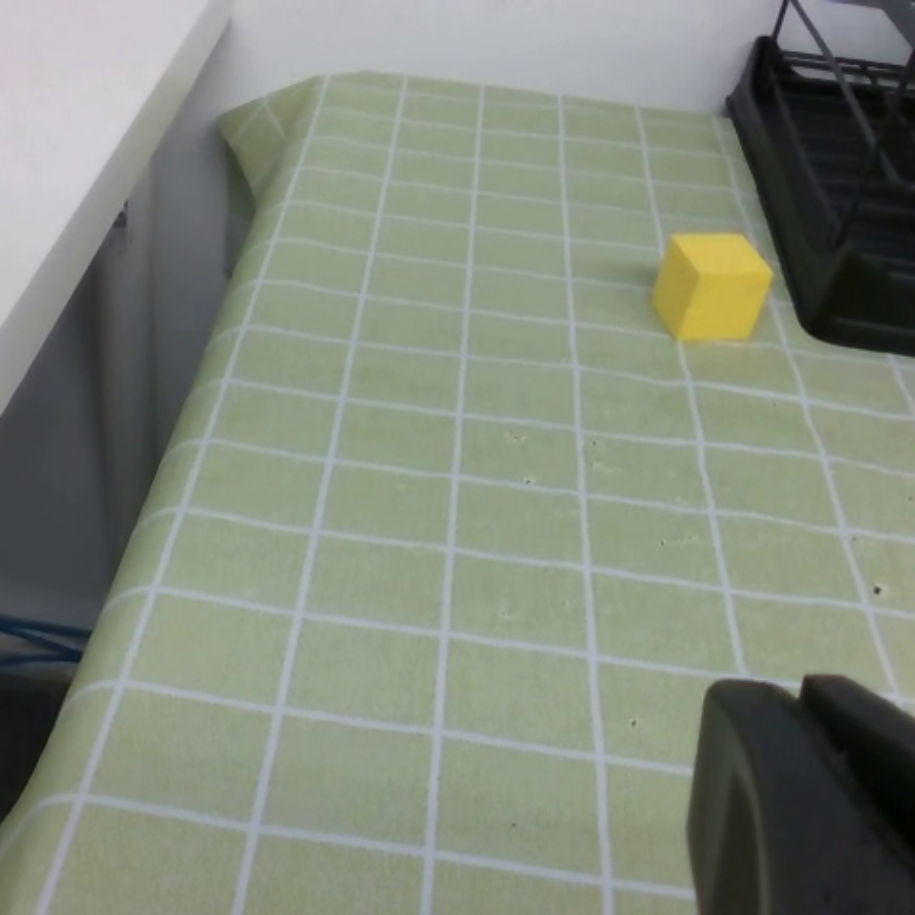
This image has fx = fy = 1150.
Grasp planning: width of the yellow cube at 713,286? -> Maybe 53 millimeters.
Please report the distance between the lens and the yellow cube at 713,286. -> Looks like 526 millimeters.
